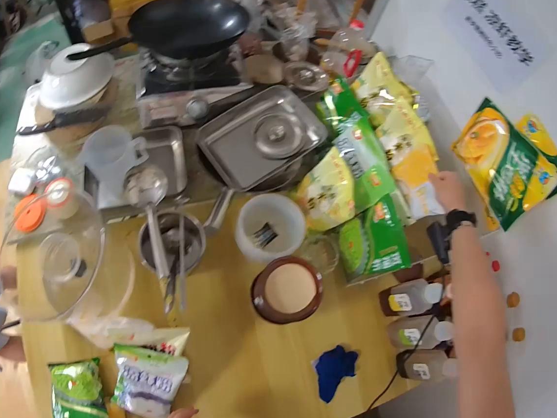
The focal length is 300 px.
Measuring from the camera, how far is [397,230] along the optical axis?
0.577 metres

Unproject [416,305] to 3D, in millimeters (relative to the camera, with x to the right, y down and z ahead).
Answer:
(306, 202, 587)

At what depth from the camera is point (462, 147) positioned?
0.625 m

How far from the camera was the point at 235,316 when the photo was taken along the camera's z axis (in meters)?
0.635

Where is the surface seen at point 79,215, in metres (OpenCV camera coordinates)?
(-0.456, 0.006, 0.583)

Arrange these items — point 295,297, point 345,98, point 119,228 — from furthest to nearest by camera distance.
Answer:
1. point 345,98
2. point 119,228
3. point 295,297

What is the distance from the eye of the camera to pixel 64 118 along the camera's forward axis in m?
0.627

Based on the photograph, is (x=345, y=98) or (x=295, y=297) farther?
(x=345, y=98)

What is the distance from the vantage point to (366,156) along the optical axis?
0.683 metres

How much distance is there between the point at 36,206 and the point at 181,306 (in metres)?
0.482

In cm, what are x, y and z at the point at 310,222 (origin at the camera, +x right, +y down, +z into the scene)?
(7.5, 3.2, 69.1)

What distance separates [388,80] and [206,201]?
0.524 m

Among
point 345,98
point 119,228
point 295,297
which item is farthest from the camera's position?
point 345,98

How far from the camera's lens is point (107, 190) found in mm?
604

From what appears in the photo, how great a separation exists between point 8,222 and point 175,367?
0.577 metres

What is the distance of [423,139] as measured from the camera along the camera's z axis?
586mm

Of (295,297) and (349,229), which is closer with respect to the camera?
(295,297)

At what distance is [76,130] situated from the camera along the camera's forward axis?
65.8cm

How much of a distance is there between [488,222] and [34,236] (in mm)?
1106

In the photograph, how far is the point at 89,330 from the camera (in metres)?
0.428

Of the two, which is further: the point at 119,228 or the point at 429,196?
the point at 119,228

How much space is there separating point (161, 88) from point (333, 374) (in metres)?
0.850

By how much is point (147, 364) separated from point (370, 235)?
52.2 cm
